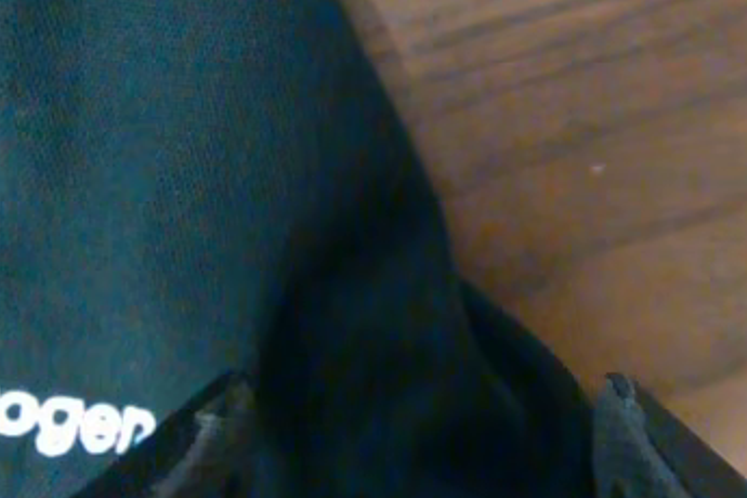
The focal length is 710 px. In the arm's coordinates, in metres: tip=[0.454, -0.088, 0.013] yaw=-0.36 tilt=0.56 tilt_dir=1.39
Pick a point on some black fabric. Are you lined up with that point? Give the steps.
Black fabric: pixel (89, 206)
Spot straight below the gripper: (437, 403)
Offset right in the image ≈ -0.056 m
Offset up in the image ≈ 0.030 m
Image right, in the arm's axes = (cos(yaw), sin(yaw)) = (cos(-0.36), sin(-0.36)) = (0.936, -0.352)
Image up, in the arm's axes = (-sin(yaw), cos(yaw)) = (0.352, 0.936)
Move = offset right * image right + offset up * image up = -0.056 * (0.936, -0.352) + 0.030 * (0.352, 0.936) = (-0.042, 0.048) m
Goal = tip + move = (0.454, -0.088) + (-0.042, 0.048) = (0.412, -0.040) m
Distance to move = sqrt((-0.042)^2 + 0.048^2) = 0.064 m
Lined up (within 0.02 m)? 0.064 >= 0.02, so no
